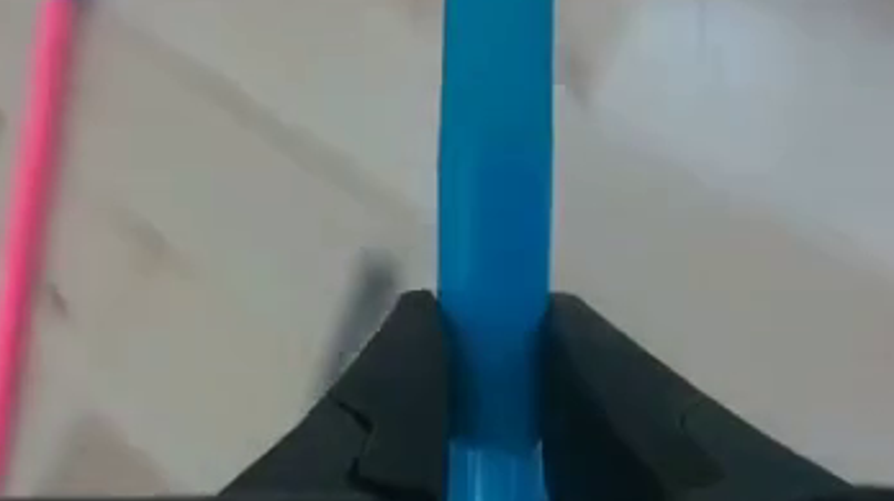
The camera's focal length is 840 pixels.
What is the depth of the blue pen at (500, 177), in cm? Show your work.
True size ≈ 1.3 cm
Edges: (440, 177), (550, 177)
Size in the image = 550 − 440 = 110 px
Distance from the camera = focal length × true size / size in the image = 840 × 1.3 / 110 = 9.9 cm
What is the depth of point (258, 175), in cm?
22.3
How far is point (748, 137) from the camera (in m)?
0.186
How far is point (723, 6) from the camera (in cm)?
19.1
